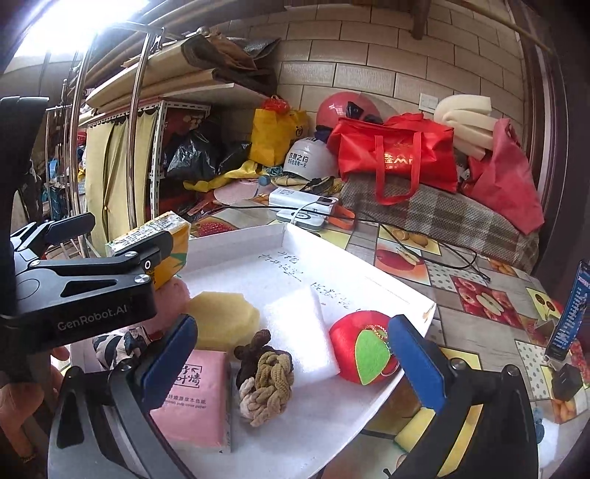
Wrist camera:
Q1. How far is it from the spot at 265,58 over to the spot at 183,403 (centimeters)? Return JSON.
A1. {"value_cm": 127.0}

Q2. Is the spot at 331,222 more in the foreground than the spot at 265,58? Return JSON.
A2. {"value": true}

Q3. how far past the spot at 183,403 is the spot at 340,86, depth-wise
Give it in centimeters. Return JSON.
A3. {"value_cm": 71.5}

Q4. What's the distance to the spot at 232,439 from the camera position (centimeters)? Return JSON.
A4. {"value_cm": 10.5}

